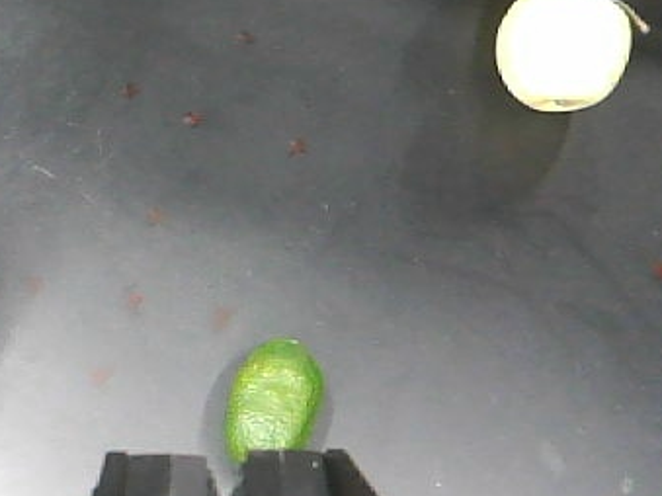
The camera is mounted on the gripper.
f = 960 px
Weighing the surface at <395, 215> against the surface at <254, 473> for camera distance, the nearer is the surface at <254, 473>.
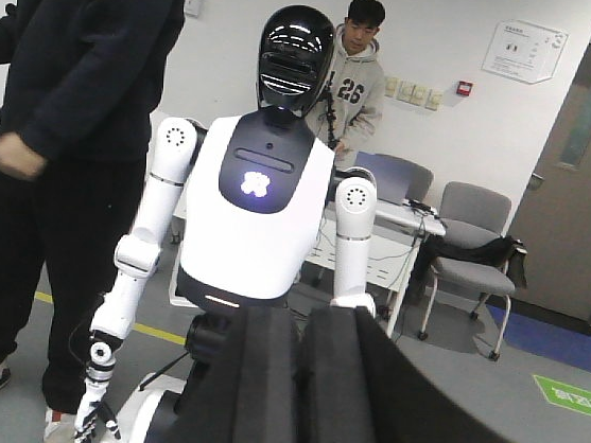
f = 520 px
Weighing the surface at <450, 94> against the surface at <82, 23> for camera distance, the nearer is the surface at <82, 23>.
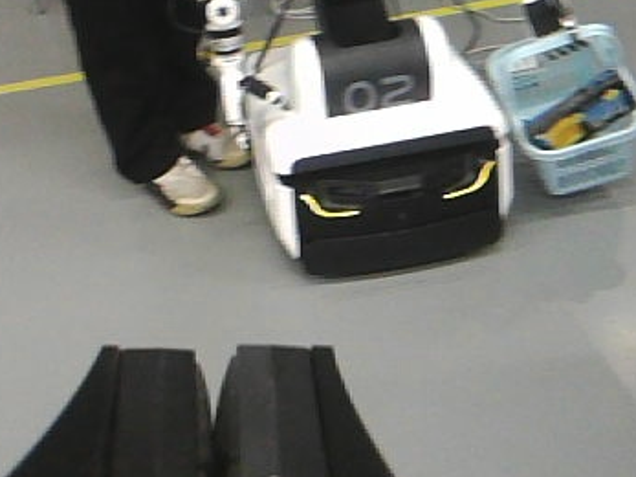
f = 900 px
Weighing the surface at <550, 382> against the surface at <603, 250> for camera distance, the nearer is the surface at <550, 382>.
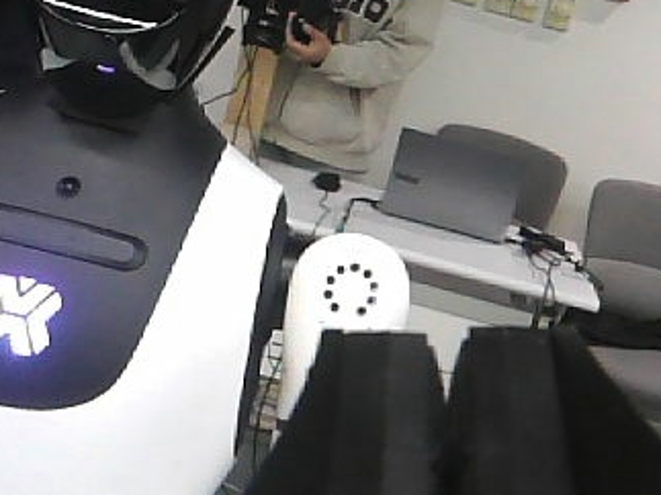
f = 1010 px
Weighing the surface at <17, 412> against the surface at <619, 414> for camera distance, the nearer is the surface at <619, 414>.
